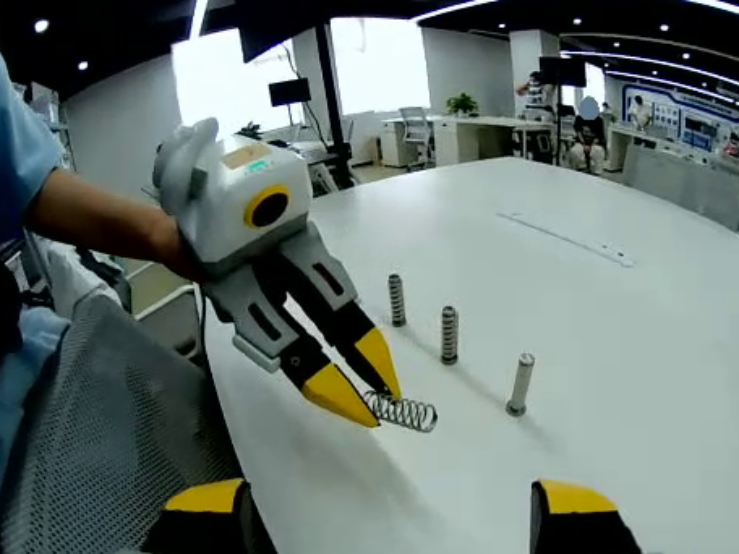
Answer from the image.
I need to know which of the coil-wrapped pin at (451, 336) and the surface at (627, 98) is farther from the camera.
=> The surface at (627, 98).
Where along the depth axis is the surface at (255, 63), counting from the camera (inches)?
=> 147.3 inches.
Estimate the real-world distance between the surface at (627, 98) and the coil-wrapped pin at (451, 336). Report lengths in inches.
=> 276.6 inches.
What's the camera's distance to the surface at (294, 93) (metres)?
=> 3.907 metres.
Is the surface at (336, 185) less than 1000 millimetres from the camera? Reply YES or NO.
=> NO.
